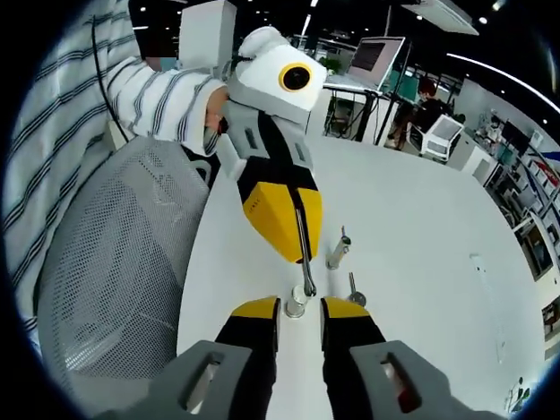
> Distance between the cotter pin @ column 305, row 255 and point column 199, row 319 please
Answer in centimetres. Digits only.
17.8
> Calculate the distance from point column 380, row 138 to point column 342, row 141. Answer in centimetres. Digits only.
154.9
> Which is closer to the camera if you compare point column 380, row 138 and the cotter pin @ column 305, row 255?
cotter pin @ column 305, row 255
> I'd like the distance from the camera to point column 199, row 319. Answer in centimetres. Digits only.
18.9
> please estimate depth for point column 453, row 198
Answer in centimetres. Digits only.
41.4
